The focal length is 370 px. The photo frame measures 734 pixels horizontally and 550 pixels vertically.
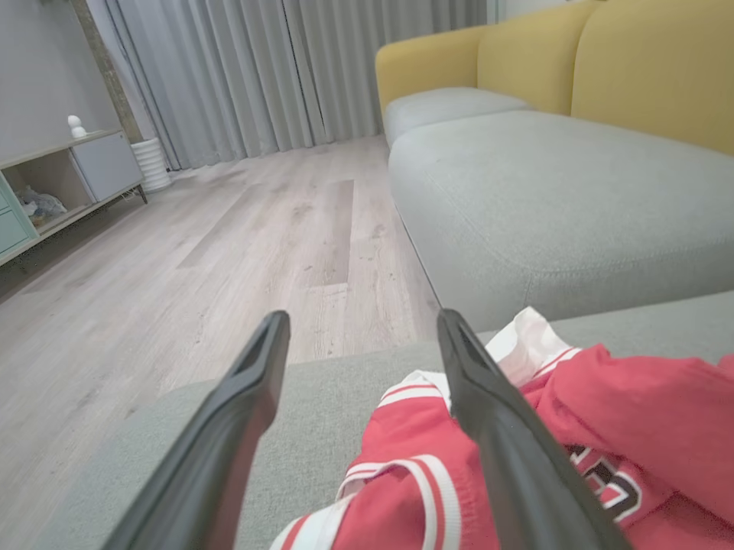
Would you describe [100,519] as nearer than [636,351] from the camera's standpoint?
Yes

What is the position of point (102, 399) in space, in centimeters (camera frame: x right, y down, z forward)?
(-65.4, 30.8, 88.9)

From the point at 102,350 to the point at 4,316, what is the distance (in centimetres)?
70.9

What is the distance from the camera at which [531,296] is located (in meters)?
0.488

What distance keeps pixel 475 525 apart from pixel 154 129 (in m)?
3.955

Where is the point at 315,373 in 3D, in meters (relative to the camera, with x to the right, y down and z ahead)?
(-0.046, 0.089, 0.333)

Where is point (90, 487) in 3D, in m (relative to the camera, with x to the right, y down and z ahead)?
(-0.214, 0.165, 0.271)

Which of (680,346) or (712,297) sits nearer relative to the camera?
(680,346)

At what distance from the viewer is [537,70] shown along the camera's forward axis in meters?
1.539

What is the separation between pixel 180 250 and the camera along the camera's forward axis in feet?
5.502

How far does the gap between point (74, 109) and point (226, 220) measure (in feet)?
5.096

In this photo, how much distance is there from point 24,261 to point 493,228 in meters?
2.416

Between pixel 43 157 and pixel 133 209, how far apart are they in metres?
0.583

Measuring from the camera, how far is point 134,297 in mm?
1342

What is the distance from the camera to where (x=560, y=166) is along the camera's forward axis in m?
0.712

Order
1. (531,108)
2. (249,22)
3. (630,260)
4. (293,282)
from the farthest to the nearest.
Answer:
(249,22)
(531,108)
(293,282)
(630,260)

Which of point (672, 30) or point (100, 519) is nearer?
point (100, 519)

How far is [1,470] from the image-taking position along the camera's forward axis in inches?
28.99

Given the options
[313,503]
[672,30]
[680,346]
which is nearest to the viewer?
[313,503]

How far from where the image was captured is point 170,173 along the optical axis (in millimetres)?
3385

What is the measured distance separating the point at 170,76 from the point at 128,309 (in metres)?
2.708

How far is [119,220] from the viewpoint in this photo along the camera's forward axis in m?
2.288

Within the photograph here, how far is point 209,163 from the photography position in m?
3.459
